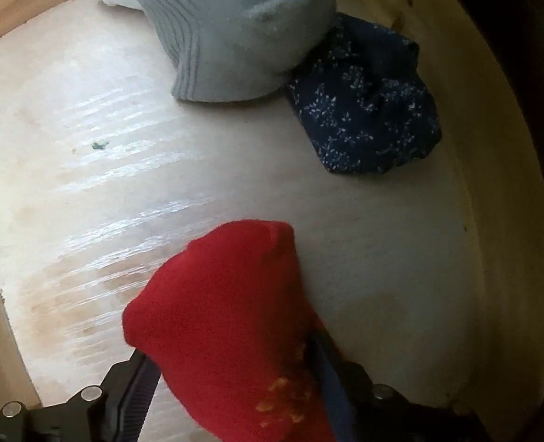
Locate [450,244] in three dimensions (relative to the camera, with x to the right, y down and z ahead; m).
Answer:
(0.100, 0.009, 0.140)

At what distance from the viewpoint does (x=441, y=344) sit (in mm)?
134

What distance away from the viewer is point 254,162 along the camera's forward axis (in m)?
0.119

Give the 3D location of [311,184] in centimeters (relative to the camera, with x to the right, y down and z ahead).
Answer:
(1.7, -1.6, 12.4)

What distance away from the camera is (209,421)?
80 millimetres

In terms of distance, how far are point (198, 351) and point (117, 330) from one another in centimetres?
4.3

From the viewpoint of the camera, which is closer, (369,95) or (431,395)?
(369,95)

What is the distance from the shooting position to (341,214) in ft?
0.413

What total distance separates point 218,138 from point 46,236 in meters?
0.085

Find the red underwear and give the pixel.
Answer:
[237,319]

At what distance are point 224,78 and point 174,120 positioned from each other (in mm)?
28

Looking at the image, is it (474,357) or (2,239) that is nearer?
(2,239)

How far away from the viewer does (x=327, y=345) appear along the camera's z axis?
96 millimetres

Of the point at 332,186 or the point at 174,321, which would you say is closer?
the point at 174,321

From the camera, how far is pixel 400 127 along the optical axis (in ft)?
0.326

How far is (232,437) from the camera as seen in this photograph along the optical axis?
3.11 inches

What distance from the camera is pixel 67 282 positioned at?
0.095 meters

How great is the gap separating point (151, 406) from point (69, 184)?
0.103 meters
